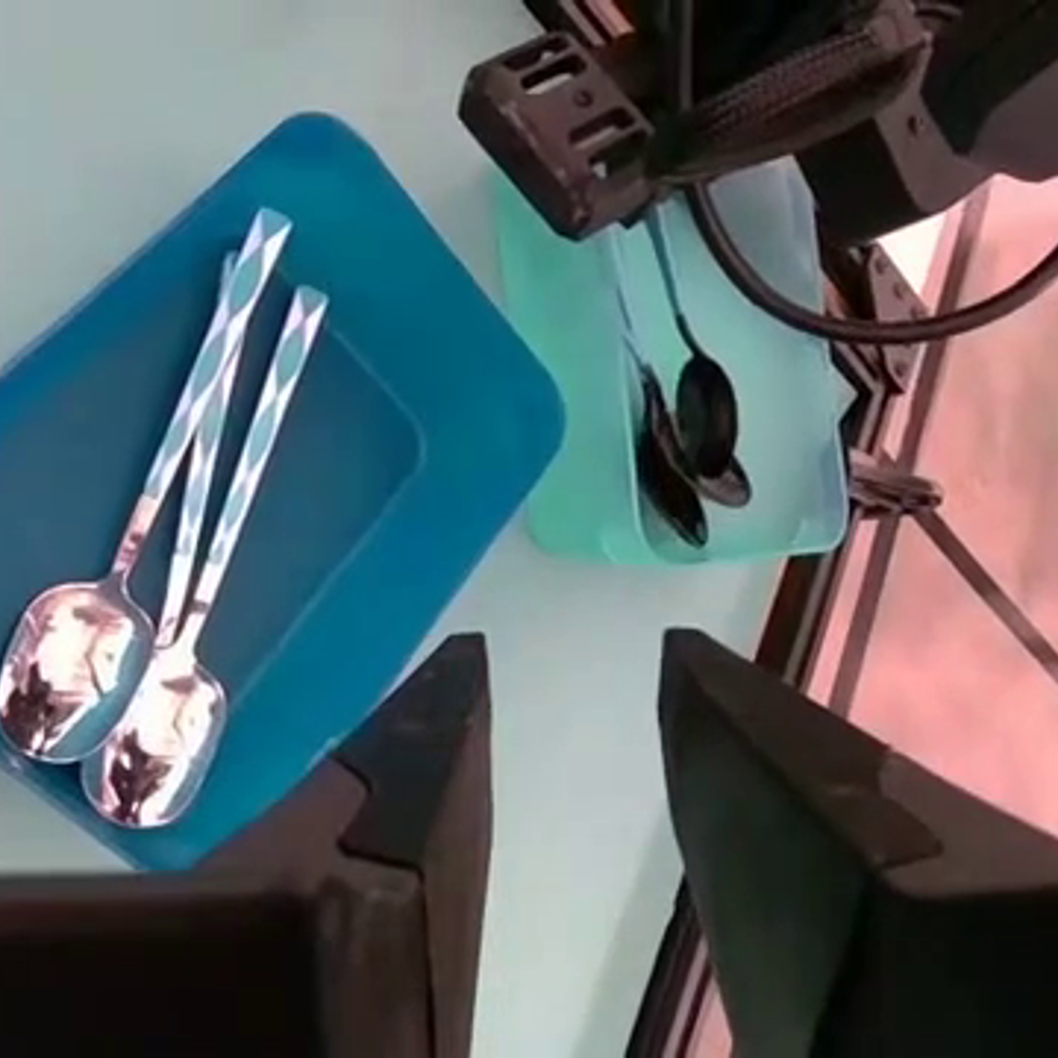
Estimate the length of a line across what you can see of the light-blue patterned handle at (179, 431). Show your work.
True span ≈ 12.5 cm
Endpoints: (117, 576), (275, 212)
Span in pixels = √((275 - 117)² + (576 - 212)²) = 397 px
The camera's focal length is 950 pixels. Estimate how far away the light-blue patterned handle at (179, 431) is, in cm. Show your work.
Distance from the camera = focal length × true span / span in pixels = 950 × 12.5 / 397 = 29.9 cm
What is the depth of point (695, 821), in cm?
8.8
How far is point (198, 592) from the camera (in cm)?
29.4
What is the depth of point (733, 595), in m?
0.465
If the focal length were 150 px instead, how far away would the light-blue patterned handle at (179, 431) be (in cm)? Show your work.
Distance from the camera = focal length × true span / span in pixels = 150 × 12.5 / 397 = 4.7 cm
